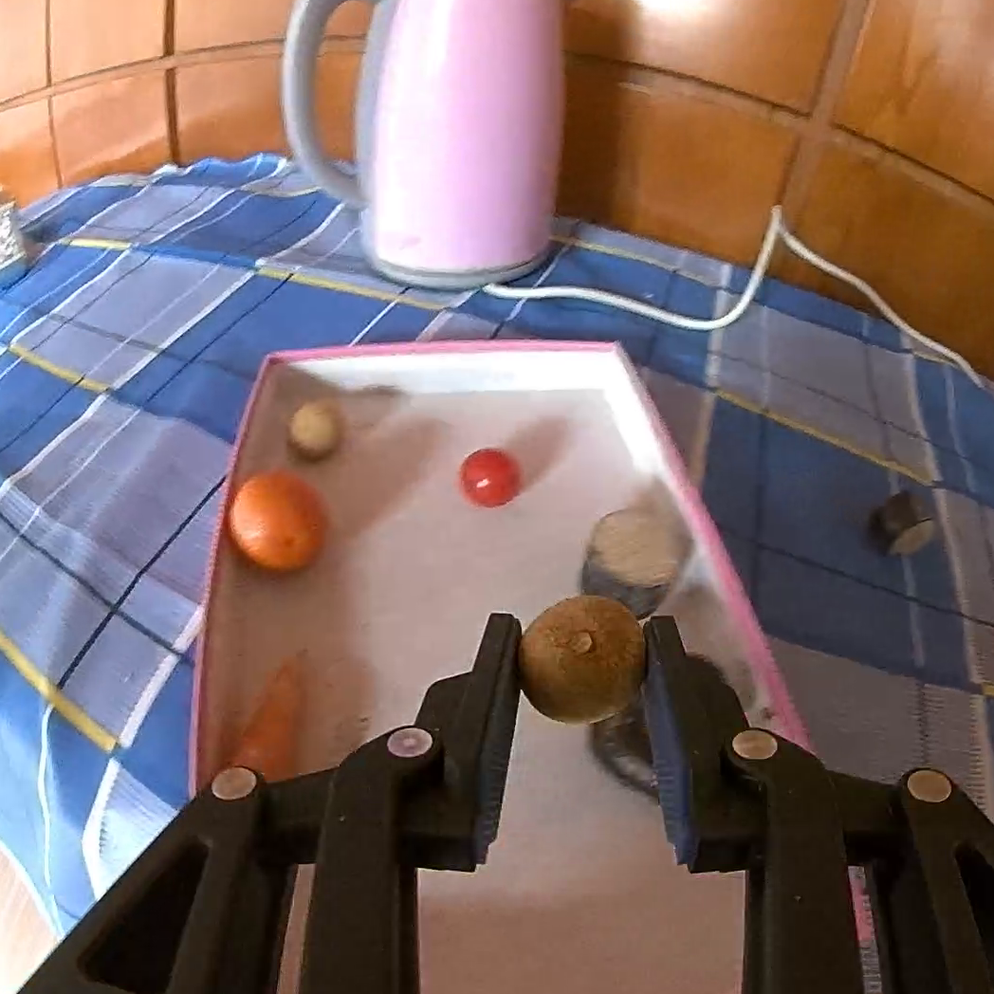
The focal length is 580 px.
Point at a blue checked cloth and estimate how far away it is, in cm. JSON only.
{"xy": [157, 285], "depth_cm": 35.4}
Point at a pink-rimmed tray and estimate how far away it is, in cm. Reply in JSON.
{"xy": [579, 940], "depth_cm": 13.6}
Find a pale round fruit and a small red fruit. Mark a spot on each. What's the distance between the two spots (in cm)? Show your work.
Pale round fruit: at (584, 649), depth: about 10.1 cm
Small red fruit: at (489, 473), depth: about 23.9 cm
Difference in the image plane: about 4.9 cm
Depth difference = 23.9 - 10.1 = 13.8 cm
Distance = sqrt(difference in the image plane^2 + depth difference^2) = sqrt(4.9^2 + 13.8^2) = 14.6 cm
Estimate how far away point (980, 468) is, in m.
0.366
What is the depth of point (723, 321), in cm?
40.4
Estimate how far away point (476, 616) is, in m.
0.214
